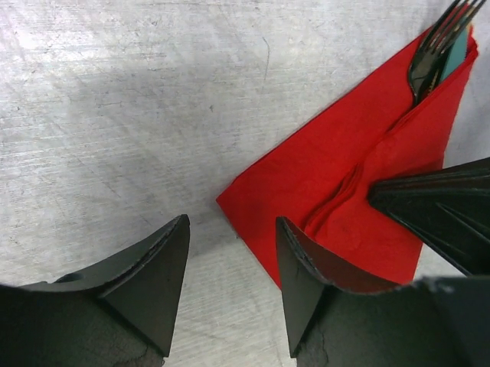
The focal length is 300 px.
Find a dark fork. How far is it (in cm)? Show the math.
Position in the image: (460, 13)
Endpoints: (425, 36), (447, 50)
Apparent size = sqrt((447 - 425)**2 + (50 - 36)**2) = 26 px
Physical size ~ 1.6 cm
Depth = focal length * physical size / apparent size = 300 * 1.6 / 26 = 18.5 cm
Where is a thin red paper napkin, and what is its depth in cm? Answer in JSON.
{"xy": [370, 138], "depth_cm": 18.8}
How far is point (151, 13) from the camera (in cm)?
12.8
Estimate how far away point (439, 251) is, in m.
0.174
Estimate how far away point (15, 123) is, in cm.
12.1
